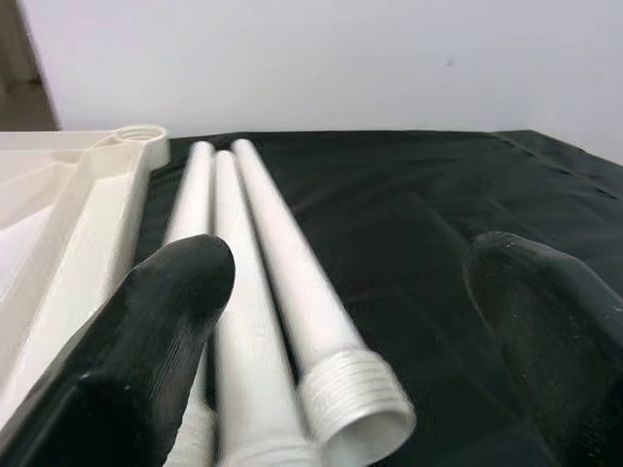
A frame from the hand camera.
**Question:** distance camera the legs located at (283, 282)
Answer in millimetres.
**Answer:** The depth is 256 mm.

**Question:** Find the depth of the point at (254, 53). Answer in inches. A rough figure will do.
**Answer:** The point at (254, 53) sits about 20 in away.

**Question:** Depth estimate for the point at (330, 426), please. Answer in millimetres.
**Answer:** 162 mm or so.

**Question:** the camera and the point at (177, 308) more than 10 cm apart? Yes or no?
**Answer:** no

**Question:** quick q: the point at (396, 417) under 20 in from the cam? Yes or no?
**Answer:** yes

